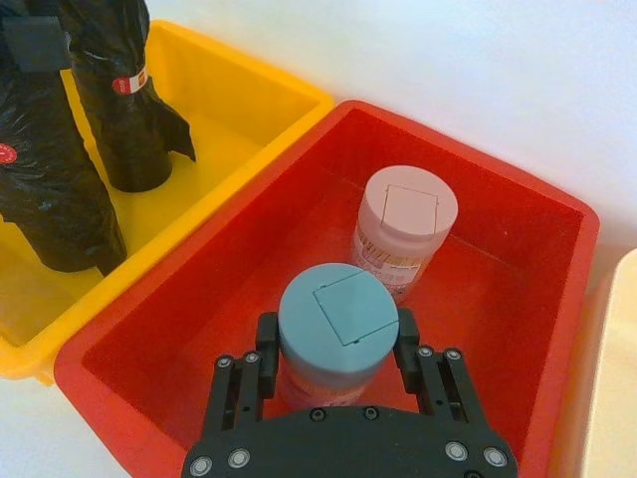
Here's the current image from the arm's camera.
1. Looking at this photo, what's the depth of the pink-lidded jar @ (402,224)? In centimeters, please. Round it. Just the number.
19
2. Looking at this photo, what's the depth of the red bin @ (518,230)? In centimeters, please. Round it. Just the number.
26
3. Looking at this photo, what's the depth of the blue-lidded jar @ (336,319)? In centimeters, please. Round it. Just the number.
15
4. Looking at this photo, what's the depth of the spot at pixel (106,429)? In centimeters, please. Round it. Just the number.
14
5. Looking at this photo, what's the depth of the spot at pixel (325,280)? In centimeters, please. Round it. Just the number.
16
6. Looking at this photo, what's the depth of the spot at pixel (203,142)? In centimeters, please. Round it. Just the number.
33
